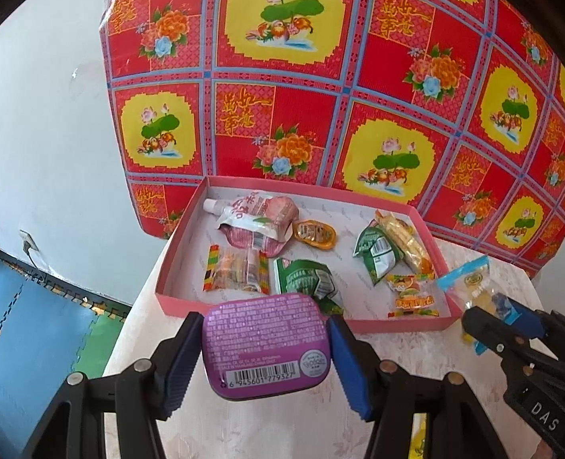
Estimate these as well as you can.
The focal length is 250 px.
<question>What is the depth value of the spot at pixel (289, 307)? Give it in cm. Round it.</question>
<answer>11</answer>
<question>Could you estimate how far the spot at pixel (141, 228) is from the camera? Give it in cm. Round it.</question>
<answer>39</answer>
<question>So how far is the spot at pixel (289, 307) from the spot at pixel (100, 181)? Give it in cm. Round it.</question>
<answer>40</answer>
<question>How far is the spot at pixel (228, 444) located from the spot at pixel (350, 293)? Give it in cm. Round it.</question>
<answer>17</answer>
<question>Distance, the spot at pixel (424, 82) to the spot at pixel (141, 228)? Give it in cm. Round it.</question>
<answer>48</answer>
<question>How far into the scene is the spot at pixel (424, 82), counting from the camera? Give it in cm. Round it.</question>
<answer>20</answer>
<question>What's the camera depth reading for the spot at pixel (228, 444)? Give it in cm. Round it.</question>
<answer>11</answer>
